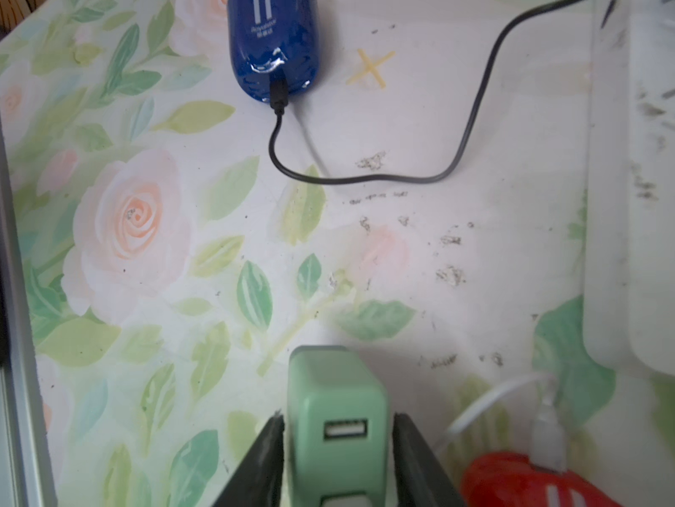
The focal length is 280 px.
**Question:** Suppose a pointer is wrongly resting on the green plug block located at (335,434) instead of the white power strip located at (667,263). To fix it, should it slide left or right in the picture? Format: JSON
**Answer:** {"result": "right"}

**Question:** To move the white power strip located at (667,263) toward the frame edge it is already nearest, should the wrist yaw right or left? Format: JSON
**Answer:** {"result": "left"}

